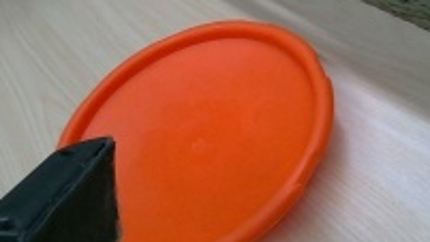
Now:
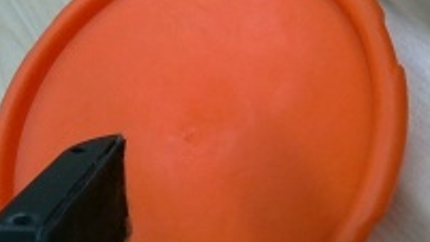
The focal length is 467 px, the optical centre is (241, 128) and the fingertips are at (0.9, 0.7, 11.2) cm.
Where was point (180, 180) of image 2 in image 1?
[185, 177]
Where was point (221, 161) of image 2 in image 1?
[214, 161]
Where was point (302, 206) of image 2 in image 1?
[269, 170]
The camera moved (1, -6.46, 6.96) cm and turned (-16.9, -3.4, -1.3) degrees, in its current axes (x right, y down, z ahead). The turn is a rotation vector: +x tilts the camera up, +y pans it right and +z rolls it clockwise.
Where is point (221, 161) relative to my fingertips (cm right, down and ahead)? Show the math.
Same point in image 1: (214, 161)
Lens distortion: small
With the camera's turn undone = (214, 161) rotated by (16.9, 3.4, 1.3) degrees = (242, 21)
Disparity in y = 21 − 161 = -140 px
Pixels from centre = 21 − 128 = -107 px
Depth = (focal length × move down − pixels from centre × move ahead) / disparity = (467 × (-6.46) − (-107) × 6.96) / (-140) = (-3016.82 − (-744.72)) / (-140) = -2272.1 / (-140) = 16.2 cm
Right of the camera = (x − centre x) × depth / focal length = (221 − 241) × 16.2 / 467 = -0.7 cm
Down from the camera = (y − centre y) × depth / focal length = (161 − 128) × 16.2 / 467 = 1.1 cm
Offset = (right, down, depth) − fingertips = (-0.7, 1.1, 16.2) − (0.9, 0.7, 11.2) = (-1.6, 0.4, 5.0) cm
Between the fingers? no
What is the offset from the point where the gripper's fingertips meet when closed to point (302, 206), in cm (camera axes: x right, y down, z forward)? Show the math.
Same point in image 1: (269, 170)
Lens distortion: small
With the camera's turn undone = (269, 170) rotated by (16.9, 3.4, 1.3) degrees = (298, 32)
Disparity in y = 32 − 206 = -174 px
Pixels from centre = 32 − 128 = -96 px
Depth = (focal length × move down − pixels from centre × move ahead) / disparity = (467 × (-6.46) − (-96) × 6.96) / (-174) = (-3016.82 − (-668.16)) / (-174) = -2348.66 / (-174) = 13.5 cm
Right of the camera = (x − centre x) × depth / focal length = (302 − 241) × 13.5 / 467 = 1.8 cm
Down from the camera = (y − centre y) × depth / focal length = (206 − 128) × 13.5 / 467 = 2.3 cm
Offset = (right, down, depth) − fingertips = (1.8, 2.3, 13.5) − (0.9, 0.7, 11.2) = (0.9, 1.6, 2.3) cm
Between the fingers? no
